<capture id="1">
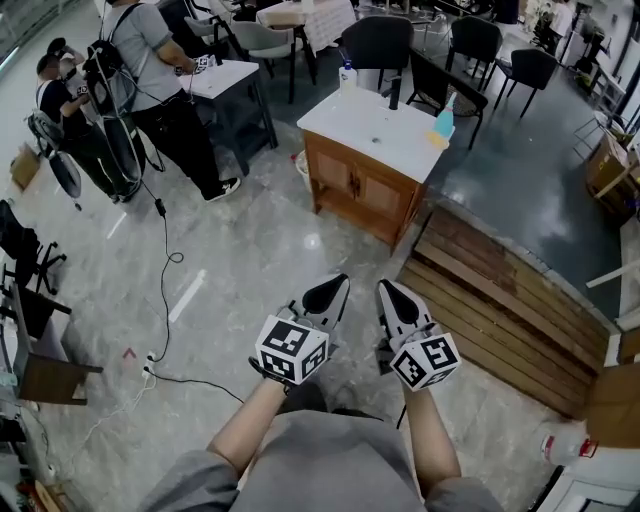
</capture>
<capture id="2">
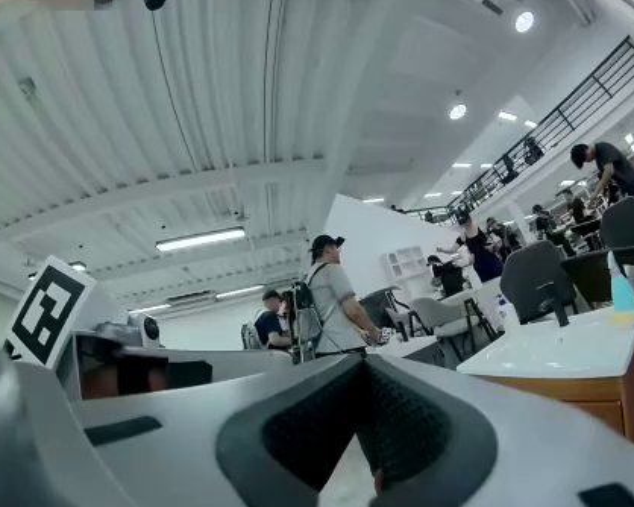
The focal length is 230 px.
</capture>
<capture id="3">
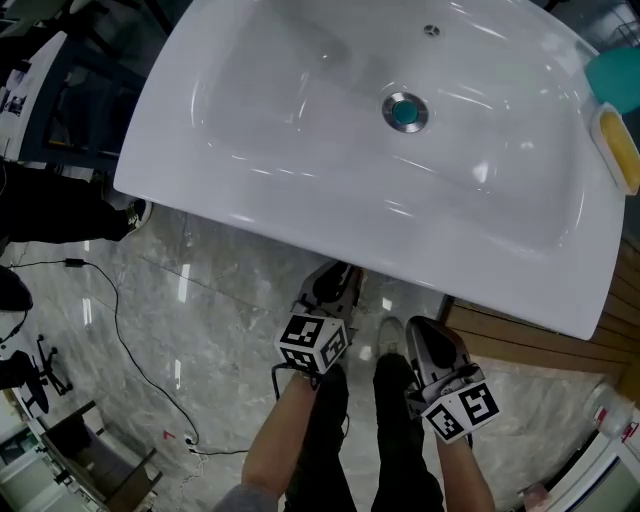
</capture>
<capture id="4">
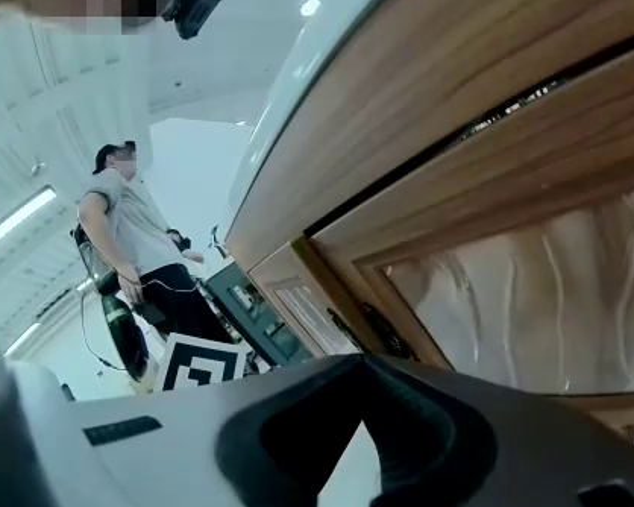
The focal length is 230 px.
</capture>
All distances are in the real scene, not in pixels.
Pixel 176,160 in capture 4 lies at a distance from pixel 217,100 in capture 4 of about 12.4 ft.
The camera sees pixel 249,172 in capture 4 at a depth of 0.8 ft.
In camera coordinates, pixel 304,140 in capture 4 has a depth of 0.5 ft.
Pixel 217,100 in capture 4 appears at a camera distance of 19.3 ft.
